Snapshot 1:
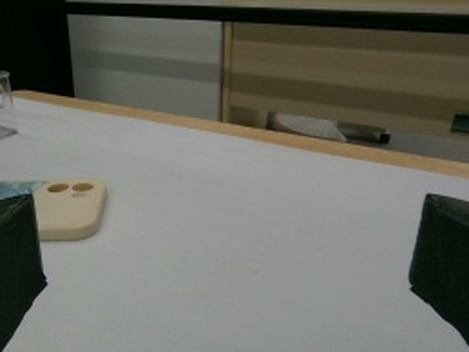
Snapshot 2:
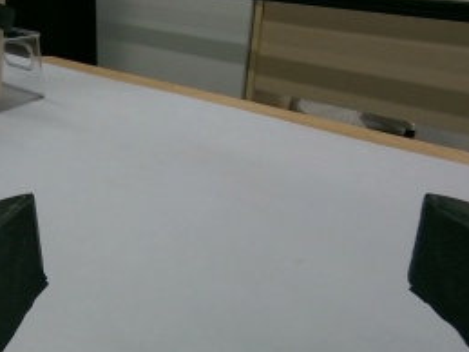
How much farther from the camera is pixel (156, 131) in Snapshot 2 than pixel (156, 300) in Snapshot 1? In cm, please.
16.4 centimeters.

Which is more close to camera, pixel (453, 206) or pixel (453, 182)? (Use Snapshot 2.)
Pixel (453, 206).

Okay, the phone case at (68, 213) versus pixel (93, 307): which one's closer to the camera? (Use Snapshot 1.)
Pixel (93, 307).

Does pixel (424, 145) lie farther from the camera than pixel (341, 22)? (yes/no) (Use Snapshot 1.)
Yes.

